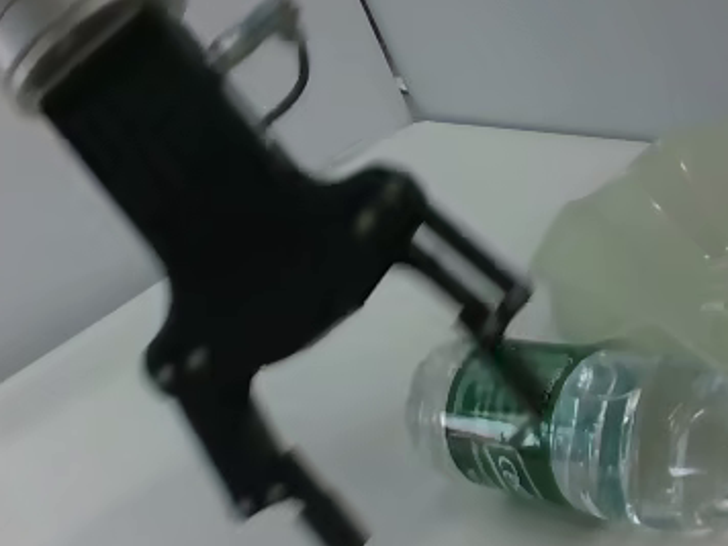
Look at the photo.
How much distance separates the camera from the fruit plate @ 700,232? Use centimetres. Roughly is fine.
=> ~57 cm
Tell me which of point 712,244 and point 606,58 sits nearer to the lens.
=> Point 712,244
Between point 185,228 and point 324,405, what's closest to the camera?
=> Point 185,228
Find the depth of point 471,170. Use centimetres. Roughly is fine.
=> ~84 cm
